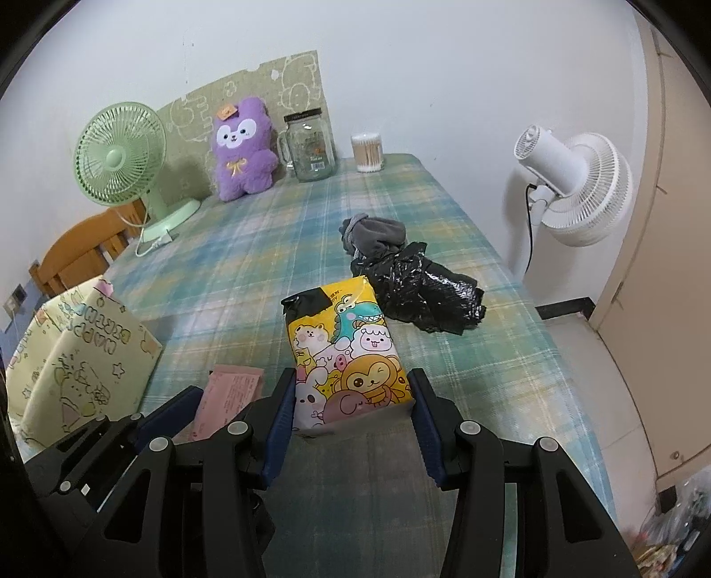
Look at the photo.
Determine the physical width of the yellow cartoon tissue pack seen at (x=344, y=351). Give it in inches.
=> 1.7 in.
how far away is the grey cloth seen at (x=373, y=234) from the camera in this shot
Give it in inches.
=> 9.2 in.
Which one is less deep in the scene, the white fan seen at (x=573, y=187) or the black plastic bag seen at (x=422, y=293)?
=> The black plastic bag.
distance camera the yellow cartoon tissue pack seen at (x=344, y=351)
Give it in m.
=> 0.114 m.
